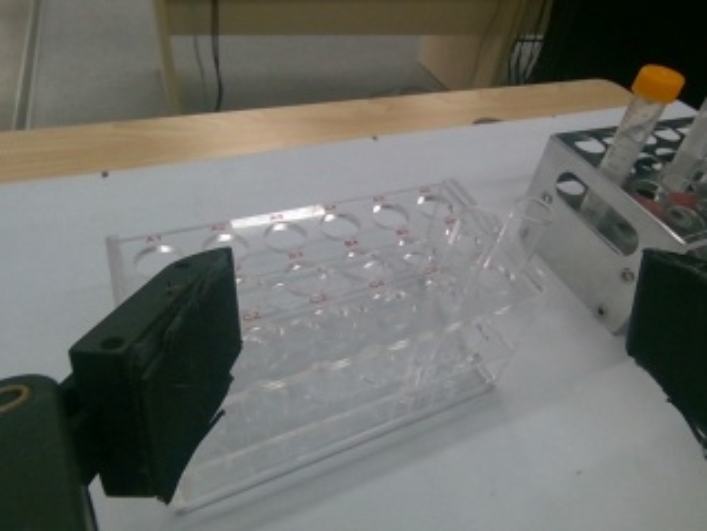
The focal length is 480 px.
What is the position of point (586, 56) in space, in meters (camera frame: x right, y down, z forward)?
(0.670, -0.600, 1.331)

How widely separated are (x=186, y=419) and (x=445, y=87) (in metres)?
2.232

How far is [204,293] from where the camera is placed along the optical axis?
0.081m

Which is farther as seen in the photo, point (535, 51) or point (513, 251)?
point (535, 51)

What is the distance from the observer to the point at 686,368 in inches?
3.12

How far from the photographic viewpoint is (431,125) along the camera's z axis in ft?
1.538

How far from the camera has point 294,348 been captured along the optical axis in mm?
161

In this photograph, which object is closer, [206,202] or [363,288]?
[363,288]

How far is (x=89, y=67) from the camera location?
6.282 ft

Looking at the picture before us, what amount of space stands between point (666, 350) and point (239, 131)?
39.3 cm

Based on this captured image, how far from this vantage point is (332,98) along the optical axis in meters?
1.957

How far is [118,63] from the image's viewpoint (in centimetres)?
197.2

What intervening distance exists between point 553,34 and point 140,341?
1.588 metres

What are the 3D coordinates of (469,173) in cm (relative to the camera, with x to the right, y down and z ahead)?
(9.2, -7.3, 37.5)

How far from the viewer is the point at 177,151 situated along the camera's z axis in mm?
390

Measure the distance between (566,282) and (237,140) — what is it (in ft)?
0.930

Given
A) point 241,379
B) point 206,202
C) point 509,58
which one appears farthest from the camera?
point 509,58

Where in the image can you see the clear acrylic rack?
(339,299)
